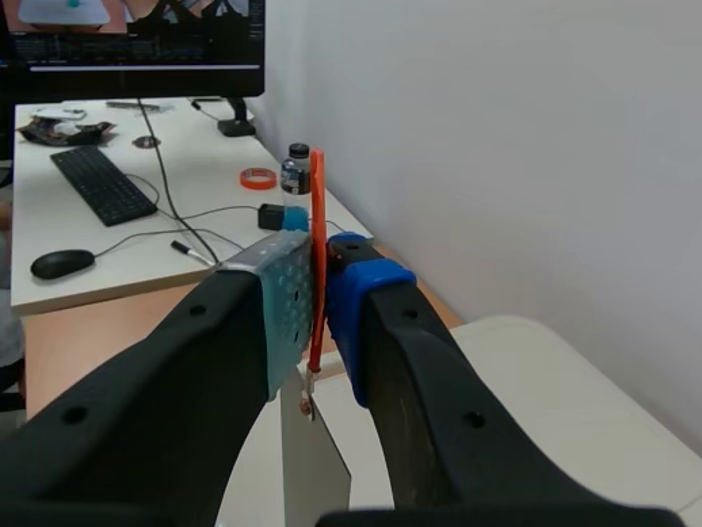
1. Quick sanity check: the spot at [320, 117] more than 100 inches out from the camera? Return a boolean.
False
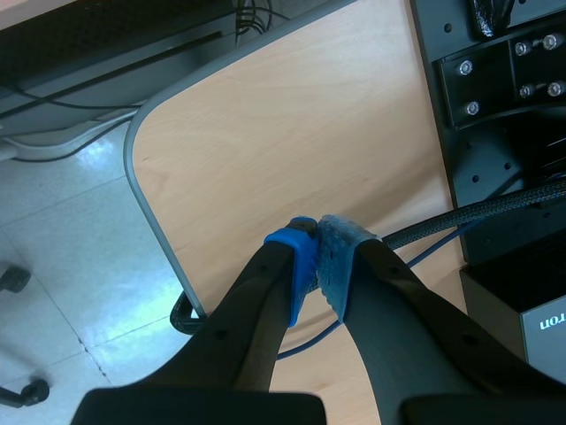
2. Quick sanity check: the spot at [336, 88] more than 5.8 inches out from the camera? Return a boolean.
True
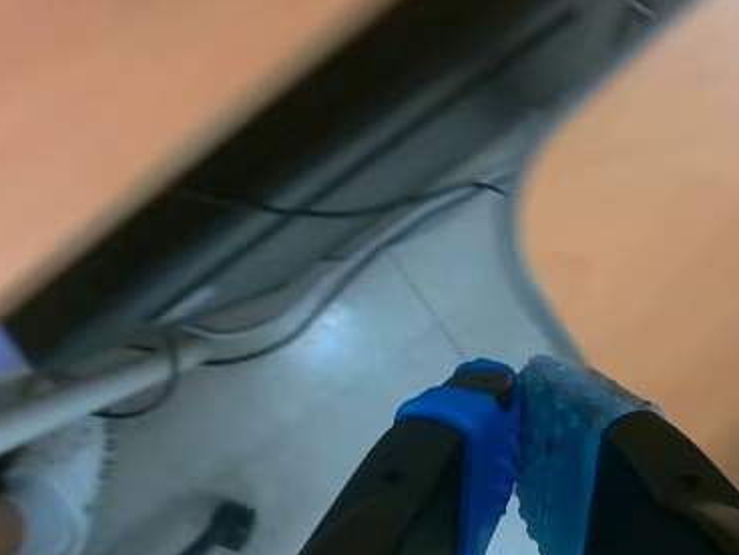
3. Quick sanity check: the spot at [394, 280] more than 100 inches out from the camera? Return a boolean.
False
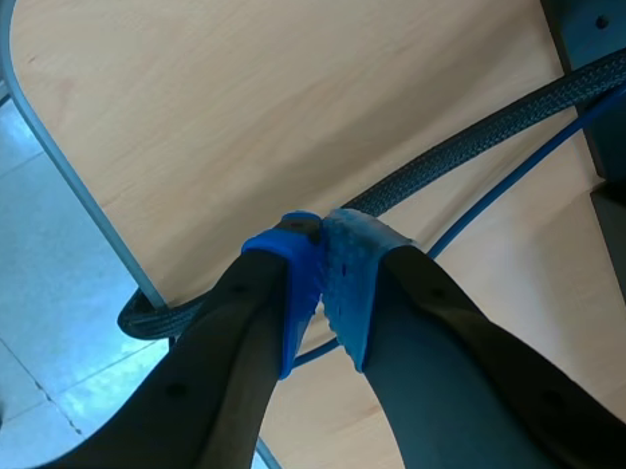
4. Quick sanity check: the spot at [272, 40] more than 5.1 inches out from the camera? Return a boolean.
True
